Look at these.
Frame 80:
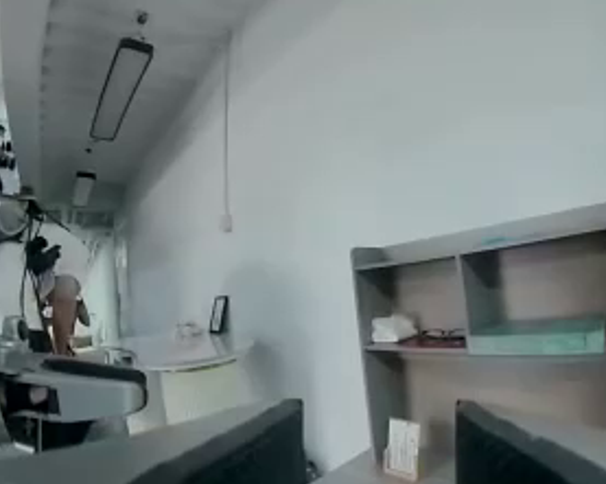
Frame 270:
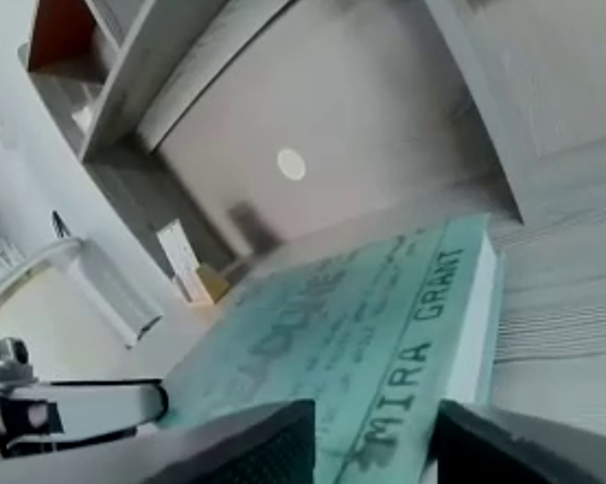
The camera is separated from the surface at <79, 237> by 132.9 centimetres.
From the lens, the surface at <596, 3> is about 17.3 centimetres away.
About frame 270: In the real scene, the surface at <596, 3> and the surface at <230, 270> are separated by 65.9 centimetres, point to point.
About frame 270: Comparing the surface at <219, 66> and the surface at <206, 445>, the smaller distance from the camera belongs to the surface at <206, 445>.
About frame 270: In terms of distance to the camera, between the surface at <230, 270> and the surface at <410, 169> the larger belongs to the surface at <230, 270>.
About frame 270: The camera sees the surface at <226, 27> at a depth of 38.3 centimetres.
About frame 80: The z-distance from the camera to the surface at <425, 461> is 74.4 centimetres.
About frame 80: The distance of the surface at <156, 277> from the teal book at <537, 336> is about 293.9 centimetres.
